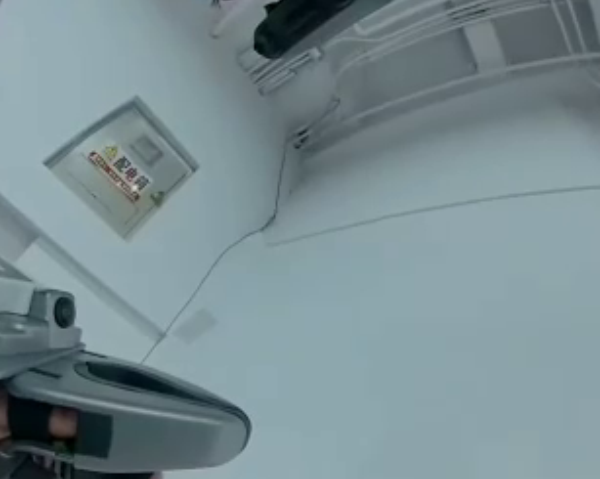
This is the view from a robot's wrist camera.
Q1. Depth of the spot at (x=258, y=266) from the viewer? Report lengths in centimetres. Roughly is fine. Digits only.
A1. 138

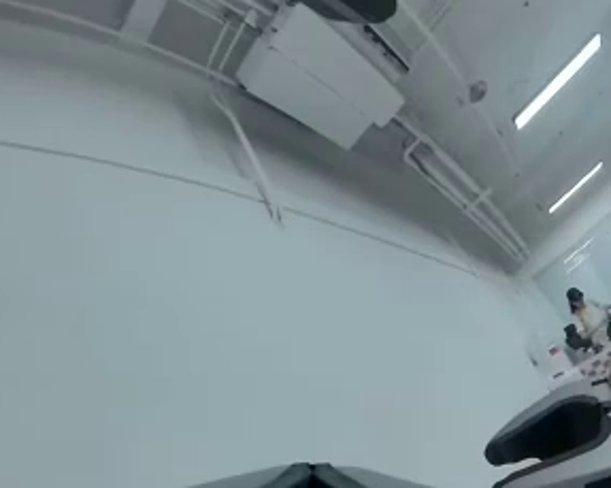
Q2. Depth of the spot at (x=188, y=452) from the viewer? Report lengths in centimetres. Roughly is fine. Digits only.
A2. 45

